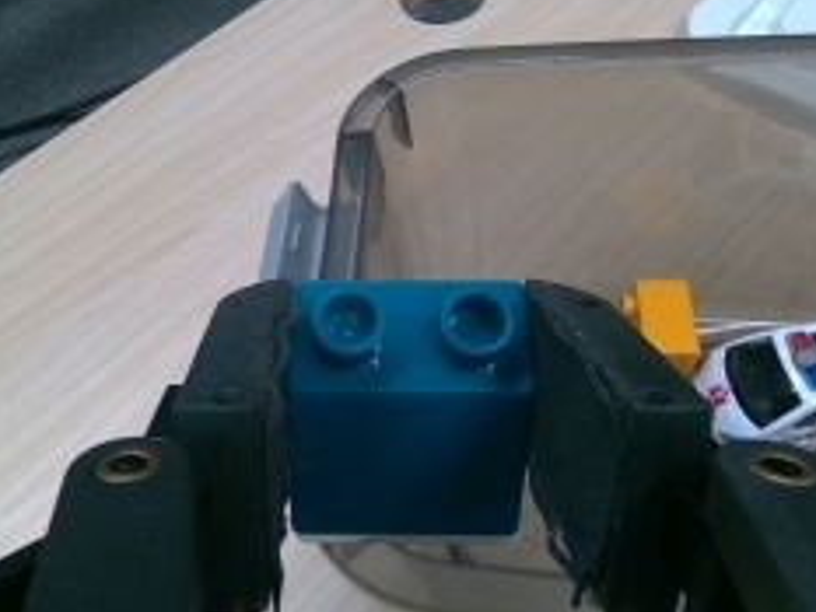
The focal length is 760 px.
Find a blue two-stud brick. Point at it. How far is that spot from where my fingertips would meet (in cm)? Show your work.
Where the fingertips would meet: at (407, 359), depth ≈ 11.4 cm
Blue two-stud brick: at (408, 414), depth ≈ 10.2 cm
Ahead = object depth - fingertip depth = 10.2 - 11.4 = -1.2 cm
Right of the fingertips ≈ -0.1 cm
Down from the fingertips ≈ 0.7 cm
Total distance = sqrt(ahead^2 + right^2 + down^2) = sqrt((-1.2)^2 + (-0.1)^2 + 0.7^2) = 1.4 cm
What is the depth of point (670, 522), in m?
0.08
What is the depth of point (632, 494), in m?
0.08
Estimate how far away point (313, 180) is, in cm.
38.8
